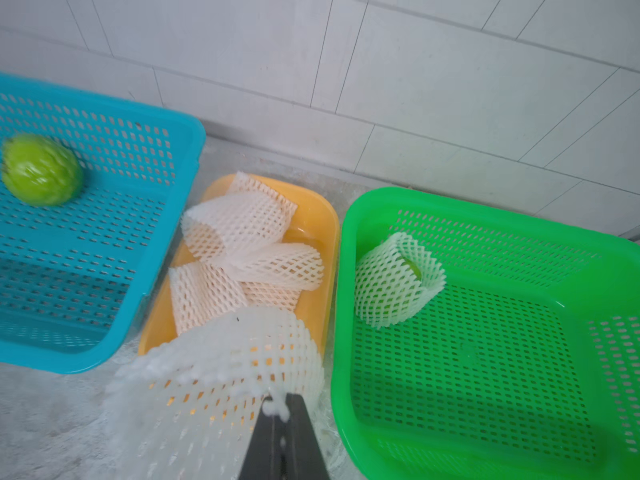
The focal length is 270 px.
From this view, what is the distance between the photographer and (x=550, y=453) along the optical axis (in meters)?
0.32

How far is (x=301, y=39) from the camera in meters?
0.33

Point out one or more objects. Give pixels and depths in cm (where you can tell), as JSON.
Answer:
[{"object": "held foam net", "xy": [227, 366]}, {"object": "fitted foam net", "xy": [388, 286]}, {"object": "green basket", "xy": [493, 207]}, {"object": "blue basket", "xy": [181, 125], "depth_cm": 28.6}, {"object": "yellow tray", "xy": [327, 215], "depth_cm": 32.8}, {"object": "sleeved custard apple", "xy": [414, 269], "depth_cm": 29.6}]

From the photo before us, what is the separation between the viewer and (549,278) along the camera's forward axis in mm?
387

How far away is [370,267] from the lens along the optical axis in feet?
1.00

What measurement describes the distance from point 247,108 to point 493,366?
0.46m

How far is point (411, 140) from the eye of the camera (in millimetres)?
427

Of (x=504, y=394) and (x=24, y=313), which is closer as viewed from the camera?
(x=24, y=313)

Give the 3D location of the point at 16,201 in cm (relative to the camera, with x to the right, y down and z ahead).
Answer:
(-39.8, -4.9, 30.2)

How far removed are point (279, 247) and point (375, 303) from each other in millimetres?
119

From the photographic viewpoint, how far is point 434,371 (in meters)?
0.33

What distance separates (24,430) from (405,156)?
555mm

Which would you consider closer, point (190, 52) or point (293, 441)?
point (293, 441)

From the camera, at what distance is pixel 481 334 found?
36.7 centimetres

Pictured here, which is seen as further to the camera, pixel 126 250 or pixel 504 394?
pixel 504 394

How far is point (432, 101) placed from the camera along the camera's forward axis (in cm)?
38.1

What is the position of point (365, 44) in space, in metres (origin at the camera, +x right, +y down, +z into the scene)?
(0.049, -0.210, 0.333)

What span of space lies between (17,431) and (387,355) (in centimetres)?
38.3
